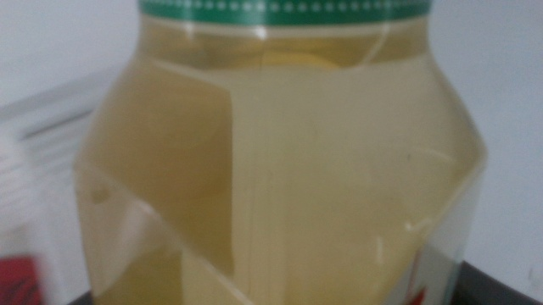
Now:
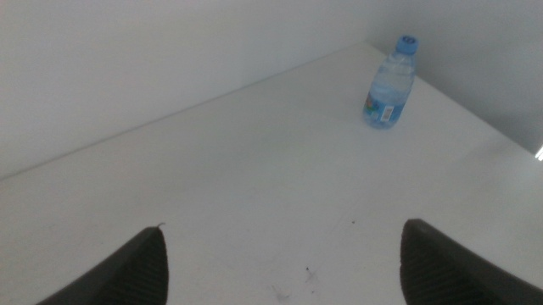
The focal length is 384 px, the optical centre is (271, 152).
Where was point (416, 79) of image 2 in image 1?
out of view
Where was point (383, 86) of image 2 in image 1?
out of view
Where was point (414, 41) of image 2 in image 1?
out of view
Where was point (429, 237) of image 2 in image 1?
on the gripper
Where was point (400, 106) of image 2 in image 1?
out of view
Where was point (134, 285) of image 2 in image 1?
on the gripper
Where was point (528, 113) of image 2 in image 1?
out of view
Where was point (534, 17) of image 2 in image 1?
out of view
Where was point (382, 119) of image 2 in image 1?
out of view
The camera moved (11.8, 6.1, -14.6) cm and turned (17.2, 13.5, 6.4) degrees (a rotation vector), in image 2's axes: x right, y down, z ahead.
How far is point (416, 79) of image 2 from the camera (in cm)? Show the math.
Same point in image 1: out of view, so can't triangulate
Depth by eye: about 80.8 cm
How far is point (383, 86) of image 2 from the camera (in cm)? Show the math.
Same point in image 1: out of view, so can't triangulate
Depth by eye: about 62.6 cm
